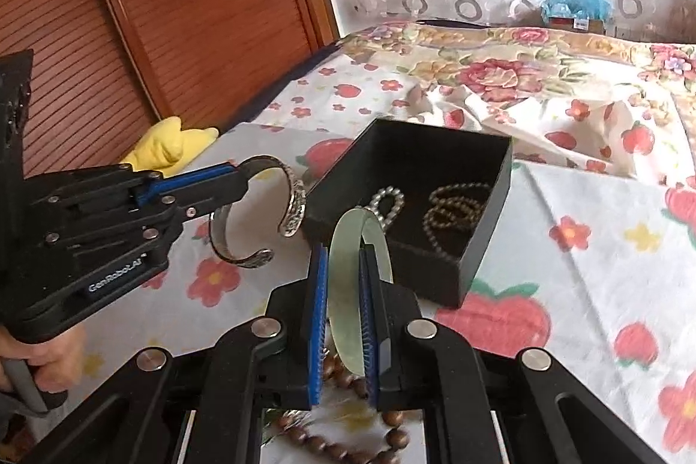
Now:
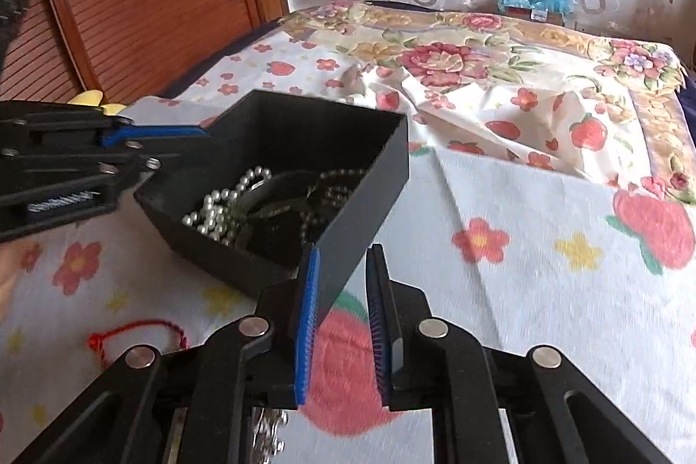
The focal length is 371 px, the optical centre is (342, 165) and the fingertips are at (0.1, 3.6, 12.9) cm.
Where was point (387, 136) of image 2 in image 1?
[503, 156]
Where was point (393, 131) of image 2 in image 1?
[507, 151]
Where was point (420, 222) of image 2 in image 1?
[523, 222]
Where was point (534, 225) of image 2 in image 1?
[608, 219]
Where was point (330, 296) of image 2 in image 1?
[466, 283]
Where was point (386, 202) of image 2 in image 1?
[498, 207]
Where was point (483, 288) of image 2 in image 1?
[576, 268]
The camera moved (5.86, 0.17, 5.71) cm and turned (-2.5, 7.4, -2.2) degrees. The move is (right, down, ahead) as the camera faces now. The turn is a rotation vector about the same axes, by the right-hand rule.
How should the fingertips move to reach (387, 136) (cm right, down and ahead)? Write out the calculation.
Match in image 1: (503, 156)
Lens distortion: too large to triangulate
Estimated depth ≈ 23.4 cm
Right of the camera = (x − centre x) × depth ÷ focal length = (387 − 342) × 23.4 ÷ 371 = 2.8 cm
Down from the camera = (y − centre y) × depth ÷ focal length = (136 − 165) × 23.4 ÷ 371 = -1.8 cm
Offset = (right, down, depth) − fingertips = (2.8, -1.8, 23.4) − (0.1, 3.6, 12.9) = (2.7, -5.4, 10.5) cm
Between the fingers? no
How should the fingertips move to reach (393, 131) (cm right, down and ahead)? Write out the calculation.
Match in image 1: (507, 151)
Lens distortion: too large to triangulate
Estimated depth ≈ 22.9 cm
Right of the camera = (x − centre x) × depth ÷ focal length = (393 − 342) × 22.9 ÷ 371 = 3.1 cm
Down from the camera = (y − centre y) × depth ÷ focal length = (131 − 165) × 22.9 ÷ 371 = -2.1 cm
Offset = (right, down, depth) − fingertips = (3.1, -2.1, 22.9) − (0.1, 3.6, 12.9) = (3.0, -5.7, 10.0) cm
Between the fingers? no
